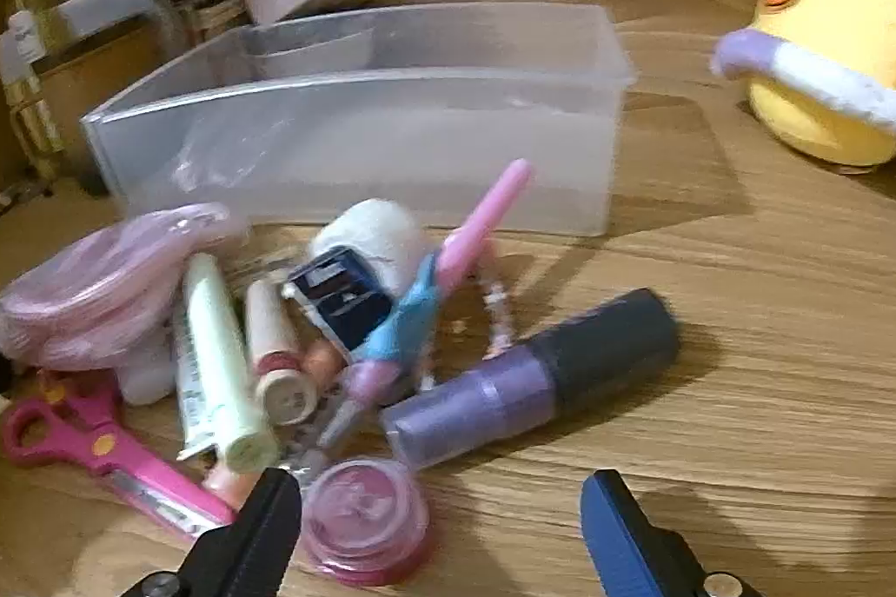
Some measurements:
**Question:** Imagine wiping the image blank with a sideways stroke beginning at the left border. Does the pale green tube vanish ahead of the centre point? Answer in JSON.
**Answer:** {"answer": "yes"}

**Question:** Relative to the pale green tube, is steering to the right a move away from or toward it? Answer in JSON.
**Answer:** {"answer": "away from"}

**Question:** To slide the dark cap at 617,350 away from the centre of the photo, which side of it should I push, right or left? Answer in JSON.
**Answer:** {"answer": "left"}

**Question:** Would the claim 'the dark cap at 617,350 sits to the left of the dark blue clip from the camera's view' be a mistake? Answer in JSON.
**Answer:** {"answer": "yes"}

